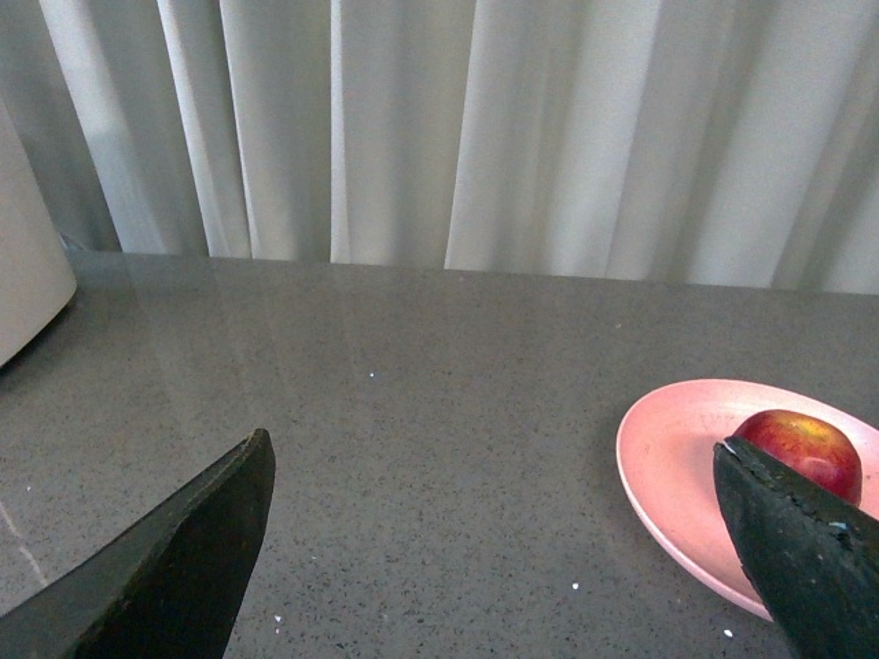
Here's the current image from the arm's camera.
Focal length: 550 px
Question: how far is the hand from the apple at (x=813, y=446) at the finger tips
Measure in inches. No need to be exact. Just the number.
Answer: 13

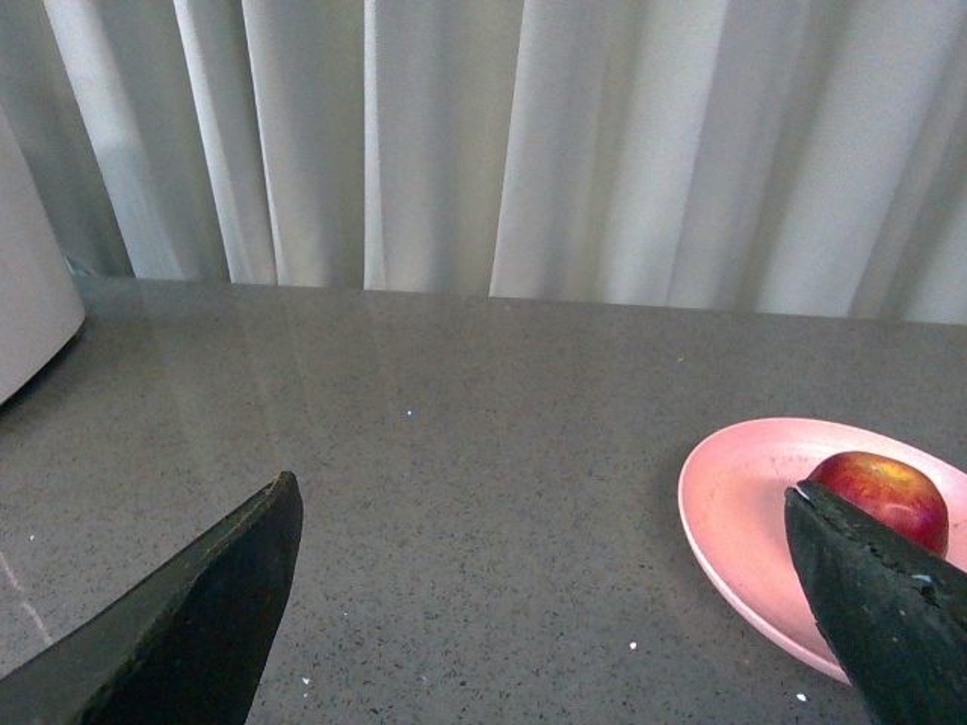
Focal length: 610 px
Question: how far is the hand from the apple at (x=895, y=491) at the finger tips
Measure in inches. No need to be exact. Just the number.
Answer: 13

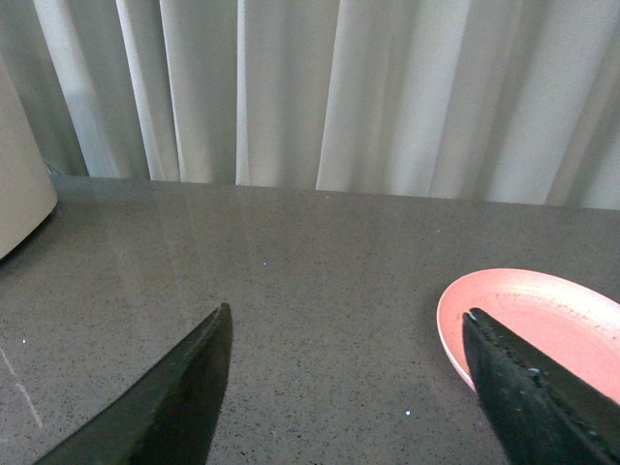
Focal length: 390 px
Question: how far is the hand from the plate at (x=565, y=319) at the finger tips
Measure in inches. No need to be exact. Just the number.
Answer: 17

